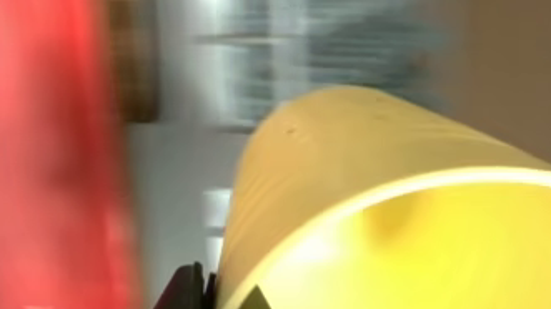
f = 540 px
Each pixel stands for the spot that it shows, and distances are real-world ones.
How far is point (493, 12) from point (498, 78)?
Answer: 10.1 cm
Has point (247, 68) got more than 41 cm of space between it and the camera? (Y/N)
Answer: N
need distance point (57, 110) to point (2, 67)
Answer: 3.8 cm
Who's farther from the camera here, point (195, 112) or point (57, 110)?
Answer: Point (195, 112)
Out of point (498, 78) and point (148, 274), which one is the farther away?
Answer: Point (498, 78)
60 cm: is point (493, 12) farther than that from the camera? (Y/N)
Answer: Y
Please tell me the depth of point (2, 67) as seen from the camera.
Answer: 22.6 cm
